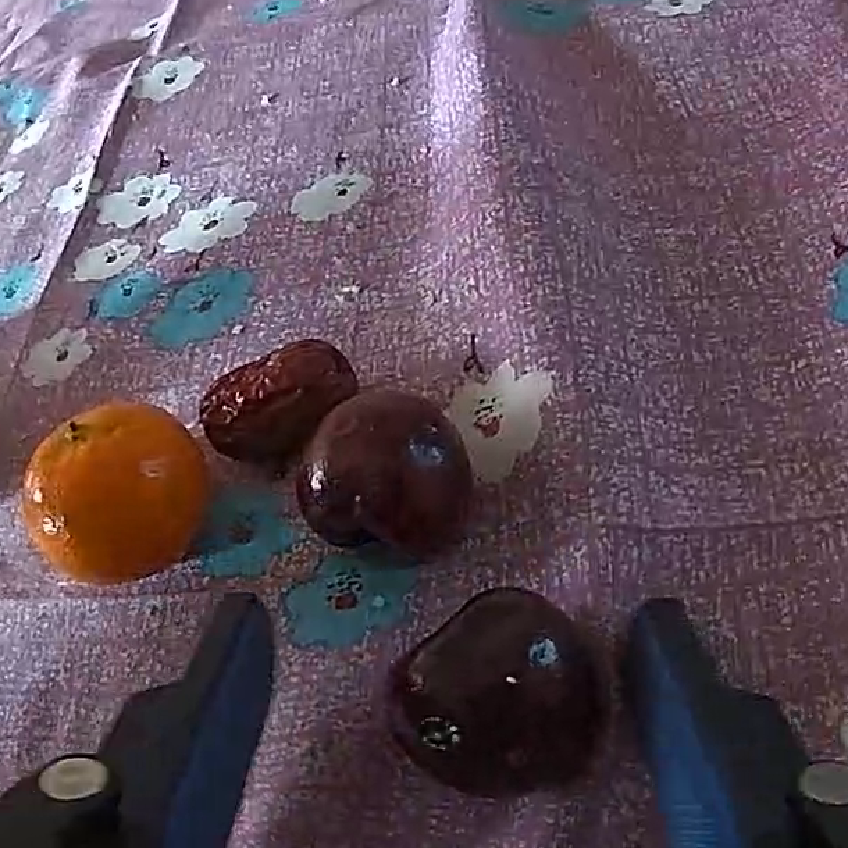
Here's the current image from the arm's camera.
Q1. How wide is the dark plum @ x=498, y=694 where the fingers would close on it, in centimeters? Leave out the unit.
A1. 2.9

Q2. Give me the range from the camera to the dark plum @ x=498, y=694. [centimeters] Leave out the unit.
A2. 10.8

